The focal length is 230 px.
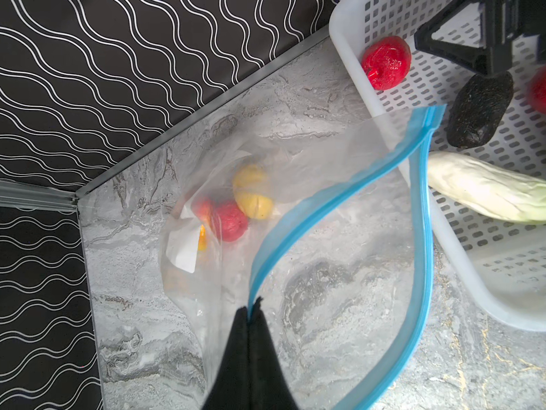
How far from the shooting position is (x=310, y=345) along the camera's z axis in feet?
1.097

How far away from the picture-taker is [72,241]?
0.511 metres

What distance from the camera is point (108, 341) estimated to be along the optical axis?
1.381ft

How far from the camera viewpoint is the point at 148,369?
39.3 cm

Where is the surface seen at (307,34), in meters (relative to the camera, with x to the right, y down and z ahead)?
(0.061, -0.290, 0.408)

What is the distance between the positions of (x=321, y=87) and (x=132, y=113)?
345 mm

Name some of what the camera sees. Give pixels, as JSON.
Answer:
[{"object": "zip-top bag", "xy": [320, 166]}, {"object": "yellow potato", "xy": [252, 198]}, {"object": "blue zipper", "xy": [424, 248]}]

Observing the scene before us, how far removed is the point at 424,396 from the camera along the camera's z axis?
29.8 centimetres

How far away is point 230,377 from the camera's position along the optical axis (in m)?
0.064

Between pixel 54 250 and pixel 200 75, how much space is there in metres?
0.478

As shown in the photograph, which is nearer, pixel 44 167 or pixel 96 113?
pixel 96 113

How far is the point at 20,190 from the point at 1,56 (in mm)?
292

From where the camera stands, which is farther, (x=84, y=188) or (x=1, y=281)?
(x=84, y=188)

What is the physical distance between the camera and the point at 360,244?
33.3 cm

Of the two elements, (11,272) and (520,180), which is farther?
(11,272)

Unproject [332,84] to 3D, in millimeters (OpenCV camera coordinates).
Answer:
(94, -181, 366)

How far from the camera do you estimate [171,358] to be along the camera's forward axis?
385 millimetres

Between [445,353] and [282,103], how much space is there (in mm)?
383
